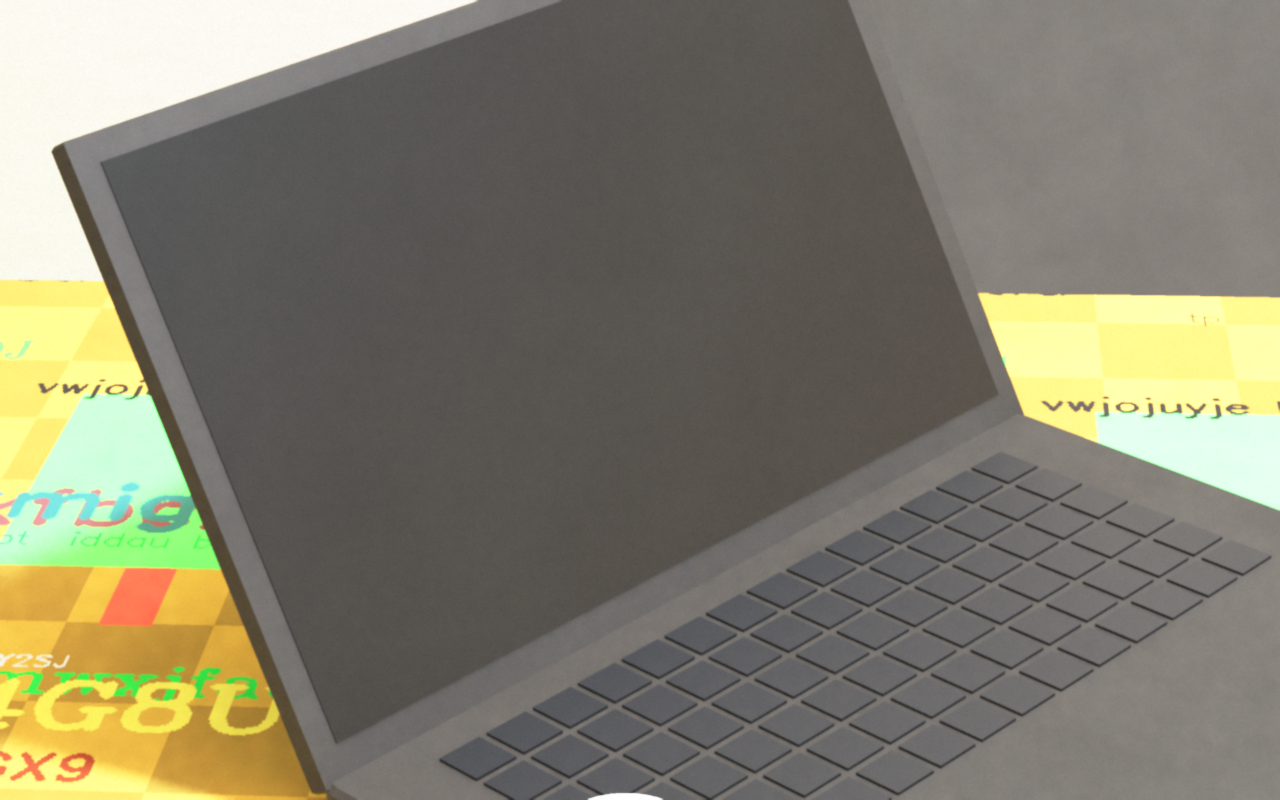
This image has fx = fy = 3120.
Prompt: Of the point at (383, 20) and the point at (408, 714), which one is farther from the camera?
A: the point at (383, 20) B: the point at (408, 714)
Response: A

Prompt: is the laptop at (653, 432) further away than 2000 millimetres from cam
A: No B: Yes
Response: A

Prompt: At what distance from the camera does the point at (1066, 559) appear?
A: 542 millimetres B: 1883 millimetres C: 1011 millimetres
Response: C

